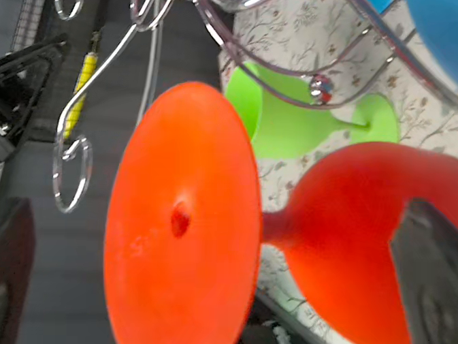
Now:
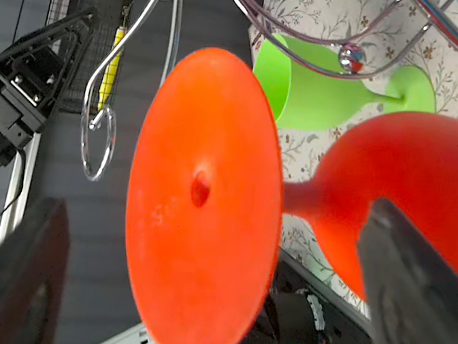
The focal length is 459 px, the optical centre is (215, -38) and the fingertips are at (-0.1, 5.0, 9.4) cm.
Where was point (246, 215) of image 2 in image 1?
[226, 244]
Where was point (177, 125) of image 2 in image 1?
[157, 157]
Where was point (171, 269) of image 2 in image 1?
[149, 300]
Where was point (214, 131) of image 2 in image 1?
[194, 162]
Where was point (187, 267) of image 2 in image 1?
[166, 297]
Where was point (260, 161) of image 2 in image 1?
[240, 192]
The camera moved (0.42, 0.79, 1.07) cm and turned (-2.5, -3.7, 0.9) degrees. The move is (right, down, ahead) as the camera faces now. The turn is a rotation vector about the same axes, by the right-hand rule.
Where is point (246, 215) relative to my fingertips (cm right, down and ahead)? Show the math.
In image 1: (226, 244)
Lens distortion: small
Corrected for the turn = (226, 244) rotated by (2.5, 3.7, -0.9) degrees = (259, 218)
Parallax in x = 259 − 246 = 13 px
Pixels from centre = 259 − 215 = 44 px
Depth = (focal length × move right − pixels from centre × move ahead) ÷ parallax = (459 × 0.42 − 44 × 1.07) ÷ 13 = (192.78 − 47.08) ÷ 13 = 145.7 ÷ 13 = 11.2 cm
Right of the camera ≈ 0.8 cm
Down from the camera ≈ 5.8 cm
Offset = (right, down, depth) − fingertips = (0.8, 5.8, 11.2) − (-0.1, 5.0, 9.4) = (0.9, 0.8, 1.8) cm
Would closing now pinch that exact spot? maybe
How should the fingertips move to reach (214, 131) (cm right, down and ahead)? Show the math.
In image 1: (194, 162)
Lens distortion: small, but non-square pixels can throw off triangulation
Estimated depth ≈ 13.5 cm
Right of the camera ≈ 0.0 cm
Down from the camera ≈ 4.6 cm
Offset = (right, down, depth) − fingertips = (0.0, 4.6, 13.5) − (-0.1, 5.0, 9.4) = (0.1, -0.4, 4.1) cm
Would closing now pinch that exact spot? no
